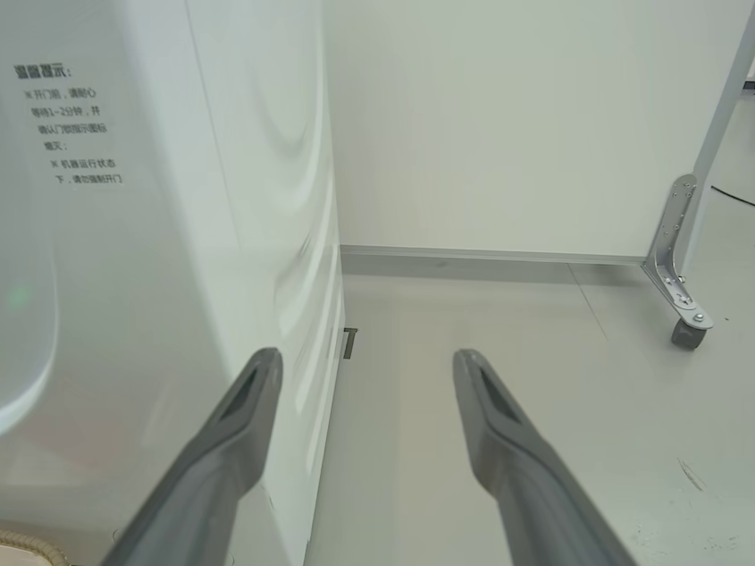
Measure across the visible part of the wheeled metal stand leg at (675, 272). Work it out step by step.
Real span ≈ 23.9 cm
Edge pixels: (667, 200), (684, 348)
Span in the image = √((684 − 667)² + (348 − 200)²) = 149 px
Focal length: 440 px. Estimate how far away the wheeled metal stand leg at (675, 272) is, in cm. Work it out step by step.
Depth = focal length × real span / span in the image = 440 × 23.9 / 149 = 70.6 cm
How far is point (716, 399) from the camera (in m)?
0.596
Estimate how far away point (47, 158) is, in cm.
16.8
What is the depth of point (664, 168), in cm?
66.5
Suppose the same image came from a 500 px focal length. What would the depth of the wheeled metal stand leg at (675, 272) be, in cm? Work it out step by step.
Depth = focal length × real span / span in the image = 500 × 23.9 / 149 = 80.2 cm
